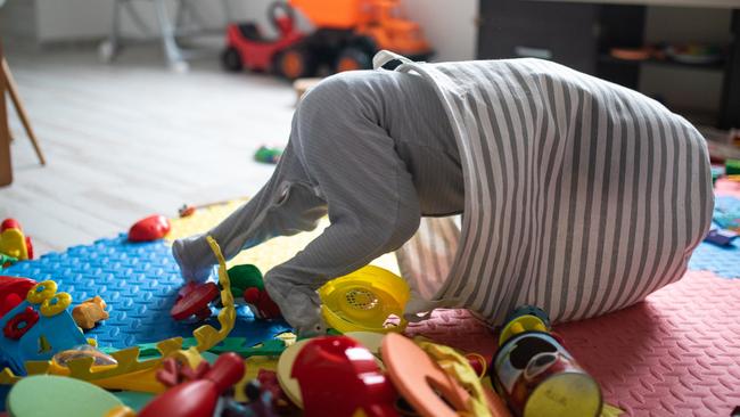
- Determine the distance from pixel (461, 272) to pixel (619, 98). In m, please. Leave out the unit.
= 0.30
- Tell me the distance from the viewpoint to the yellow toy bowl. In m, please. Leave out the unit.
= 1.68
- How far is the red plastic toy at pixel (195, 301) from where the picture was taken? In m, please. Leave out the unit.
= 1.66
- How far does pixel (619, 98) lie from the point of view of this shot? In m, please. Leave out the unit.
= 1.65
